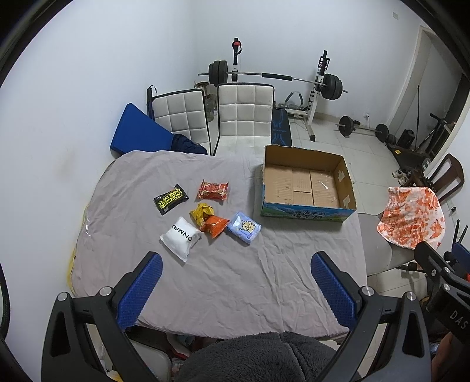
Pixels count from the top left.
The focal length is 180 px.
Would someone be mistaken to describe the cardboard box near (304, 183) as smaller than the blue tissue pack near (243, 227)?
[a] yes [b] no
[a] yes
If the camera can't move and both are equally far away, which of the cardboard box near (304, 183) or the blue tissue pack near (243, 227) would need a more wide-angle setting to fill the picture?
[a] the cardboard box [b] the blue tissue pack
[a] the cardboard box
